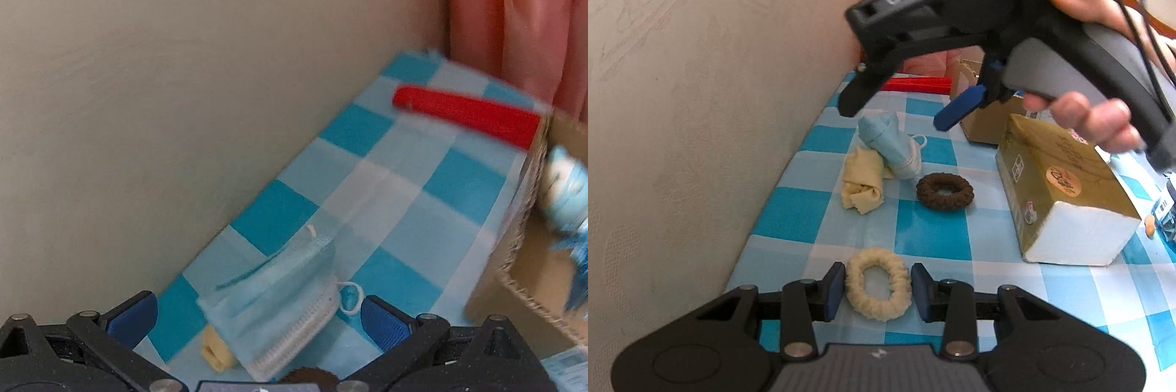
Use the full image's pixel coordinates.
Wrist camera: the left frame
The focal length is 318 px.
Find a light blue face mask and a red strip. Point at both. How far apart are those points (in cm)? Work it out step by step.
Light blue face mask: at (280, 305), depth ≈ 16.4 cm
Red strip: at (467, 113), depth ≈ 22.4 cm
Offset in the image plane ≈ 22.1 cm
Depth offset = 22.4 − 16.4 = 6.0 cm
Distance = √(offset in the image plane² + depth offset²) = √(22.1² + 6.0²) = 22.9 cm
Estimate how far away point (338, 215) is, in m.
0.232
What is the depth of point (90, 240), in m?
0.177
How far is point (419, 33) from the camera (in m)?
0.317
